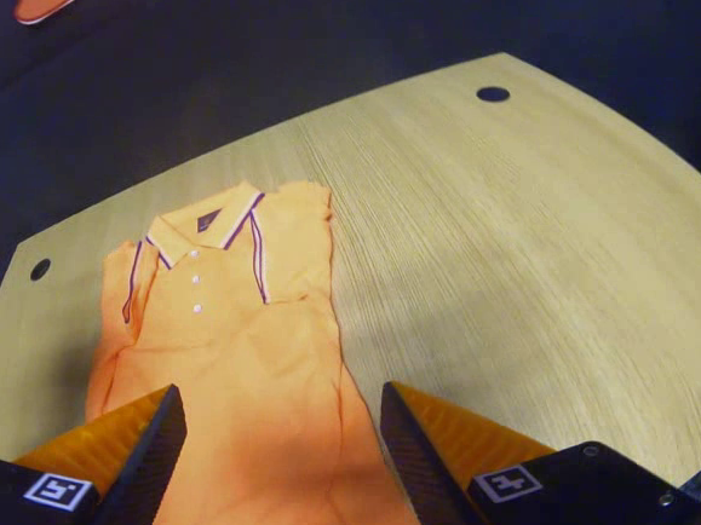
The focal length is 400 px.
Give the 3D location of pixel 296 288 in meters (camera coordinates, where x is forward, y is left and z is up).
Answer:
(0.371, 0.052, -0.029)

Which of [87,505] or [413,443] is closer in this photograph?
[87,505]

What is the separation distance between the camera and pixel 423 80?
618mm

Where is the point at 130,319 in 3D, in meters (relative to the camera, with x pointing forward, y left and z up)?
(0.368, 0.235, -0.076)

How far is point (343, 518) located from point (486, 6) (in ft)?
2.53

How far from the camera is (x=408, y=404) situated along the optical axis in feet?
0.45

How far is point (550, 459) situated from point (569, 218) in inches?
13.52

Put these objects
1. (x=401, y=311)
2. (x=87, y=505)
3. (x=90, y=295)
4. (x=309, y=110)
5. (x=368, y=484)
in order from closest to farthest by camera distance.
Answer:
(x=87, y=505)
(x=368, y=484)
(x=401, y=311)
(x=90, y=295)
(x=309, y=110)

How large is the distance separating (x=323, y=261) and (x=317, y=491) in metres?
0.24

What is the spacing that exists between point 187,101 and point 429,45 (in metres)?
0.41

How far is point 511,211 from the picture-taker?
38.4 cm

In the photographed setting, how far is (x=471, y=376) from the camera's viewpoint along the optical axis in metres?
0.29

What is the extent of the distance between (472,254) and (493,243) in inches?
1.01

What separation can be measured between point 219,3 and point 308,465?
598mm

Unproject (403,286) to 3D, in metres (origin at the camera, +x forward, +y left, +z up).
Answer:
(0.359, -0.050, -0.025)

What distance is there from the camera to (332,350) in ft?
1.06

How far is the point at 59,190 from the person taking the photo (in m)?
0.56

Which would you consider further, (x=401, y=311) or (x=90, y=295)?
(x=90, y=295)

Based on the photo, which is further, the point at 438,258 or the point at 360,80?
the point at 360,80

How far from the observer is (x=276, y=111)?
589 millimetres

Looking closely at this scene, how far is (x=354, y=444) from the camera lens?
10.48 inches

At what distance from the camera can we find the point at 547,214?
14.49 inches

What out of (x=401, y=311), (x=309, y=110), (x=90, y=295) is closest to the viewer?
(x=401, y=311)
